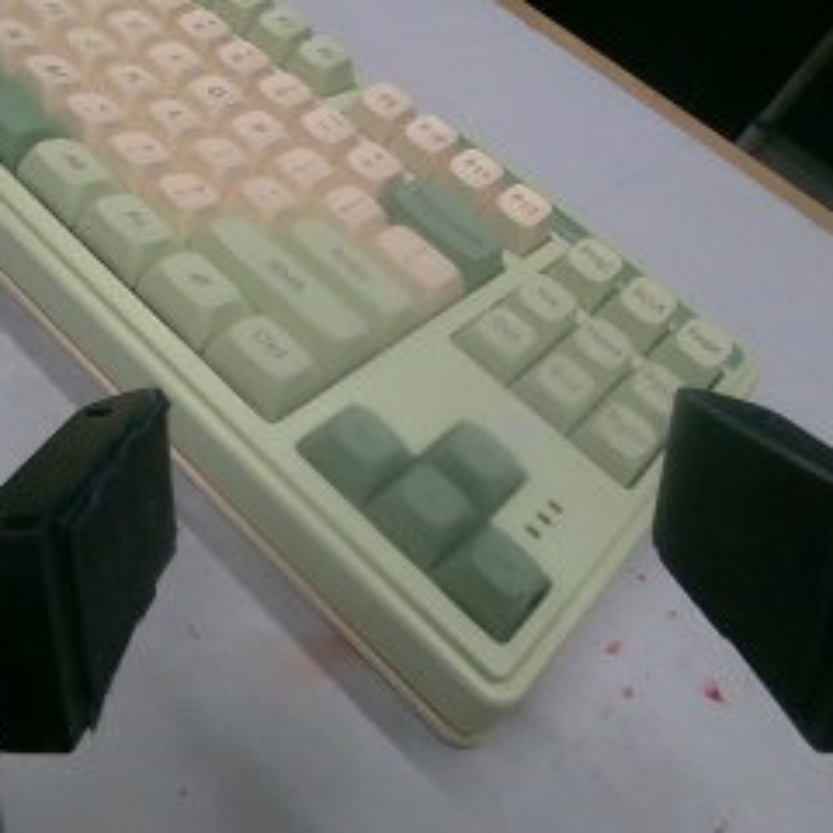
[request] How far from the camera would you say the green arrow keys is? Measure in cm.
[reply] 15.2 cm
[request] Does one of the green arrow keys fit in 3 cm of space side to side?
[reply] Yes
